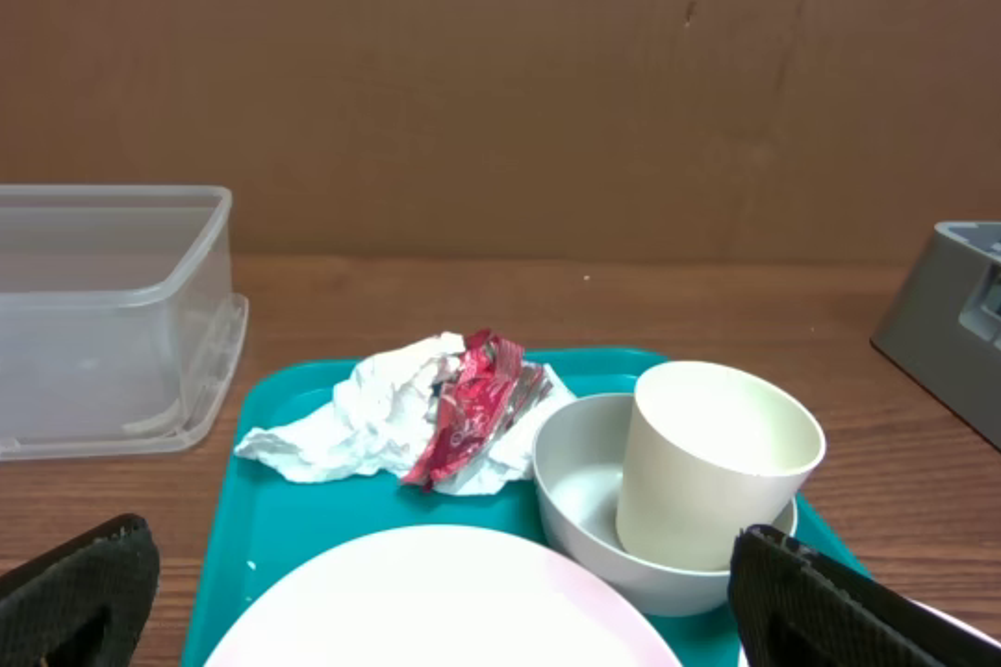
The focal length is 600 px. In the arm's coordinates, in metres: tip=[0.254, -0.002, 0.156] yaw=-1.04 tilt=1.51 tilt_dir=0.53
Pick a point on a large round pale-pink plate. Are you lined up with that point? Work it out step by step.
Large round pale-pink plate: at (430, 595)
Where the gripper would land, going straight down: below the picture
Gap right in the picture ≈ 0.000 m
Gap up in the picture ≈ 0.108 m
Picture right, in the arm's axes = (cos(yaw), sin(yaw)) = (cos(-1.04), sin(-1.04)) = (0.506, -0.862)
Picture up, in the arm's axes = (-sin(yaw), cos(yaw)) = (0.862, 0.506)
Move = gap right × picture right + gap up × picture up = 0.000 × (0.506, -0.862) + 0.108 × (0.862, 0.506) = (0.093, 0.055) m
New position = tip + move = (0.254, -0.002) + (0.093, 0.055) = (0.347, 0.053) m
Length of the move = √(0.093² + 0.055²) = 0.108 m
Lined up (within 0.02 m)? 0.108 ≥ 0.02, so no
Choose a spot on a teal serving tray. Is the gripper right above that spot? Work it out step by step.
Teal serving tray: at (282, 519)
Where the gripper would land, going straight down: below the picture
Gap right in the picture ≈ -0.078 m
Gap up in the picture ≈ 0.156 m
Picture right, in the arm's axes = (cos(yaw), sin(yaw)) = (cos(-1.04), sin(-1.04)) = (0.506, -0.862)
Picture up, in the arm's axes = (-sin(yaw), cos(yaw)) = (0.862, 0.506)
Move = gap right × picture right + gap up × picture up = -0.078 × (0.506, -0.862) + 0.156 × (0.862, 0.506) = (0.095, 0.146) m
New position = tip + move = (0.254, -0.002) + (0.095, 0.146) = (0.349, 0.144) m
Length of the move = √(0.095² + 0.146²) = 0.174 m
Lined up (within 0.02 m)? 0.174 ≥ 0.02, so no
